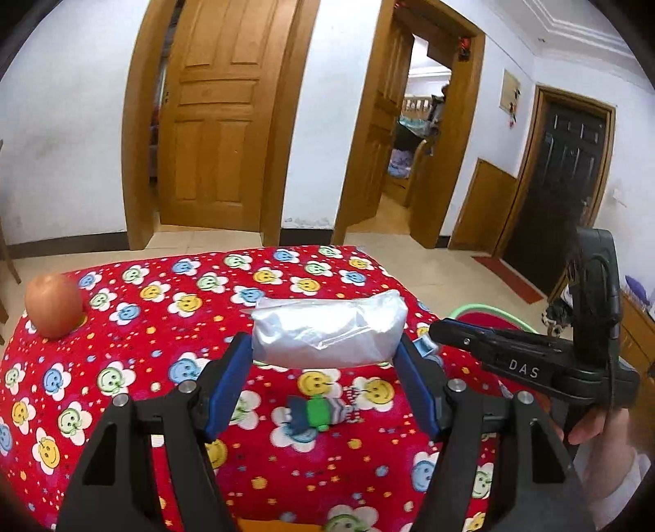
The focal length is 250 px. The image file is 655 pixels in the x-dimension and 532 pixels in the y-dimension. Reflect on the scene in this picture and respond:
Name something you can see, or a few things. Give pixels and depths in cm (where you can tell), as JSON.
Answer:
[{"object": "round apple", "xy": [53, 305]}, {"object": "desk", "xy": [254, 287], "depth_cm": 29.1}, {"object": "small green-and-blue toy", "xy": [317, 413], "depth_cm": 15.6}]

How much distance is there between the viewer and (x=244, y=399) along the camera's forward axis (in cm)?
16.8

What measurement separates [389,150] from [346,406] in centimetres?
236.8

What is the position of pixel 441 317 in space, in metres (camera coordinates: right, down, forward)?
(0.631, 0.250, 1.235)

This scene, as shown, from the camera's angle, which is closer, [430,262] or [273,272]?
[273,272]

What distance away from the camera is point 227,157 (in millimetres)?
1403

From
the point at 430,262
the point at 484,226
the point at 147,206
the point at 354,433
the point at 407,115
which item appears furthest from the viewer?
the point at 407,115

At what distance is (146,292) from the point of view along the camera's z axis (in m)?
0.239

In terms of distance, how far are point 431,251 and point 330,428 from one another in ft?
6.759

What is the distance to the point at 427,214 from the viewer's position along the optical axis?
2016 mm

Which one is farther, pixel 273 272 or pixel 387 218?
pixel 387 218

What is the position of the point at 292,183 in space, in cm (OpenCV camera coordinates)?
(-18.5, -50.5, 139.1)

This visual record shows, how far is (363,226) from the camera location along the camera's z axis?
2136 mm

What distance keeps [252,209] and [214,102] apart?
781 mm

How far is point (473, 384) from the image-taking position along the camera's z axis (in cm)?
20.5

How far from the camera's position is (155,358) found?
0.175 metres

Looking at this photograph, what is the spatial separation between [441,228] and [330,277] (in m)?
1.952

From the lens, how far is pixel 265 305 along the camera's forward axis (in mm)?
109
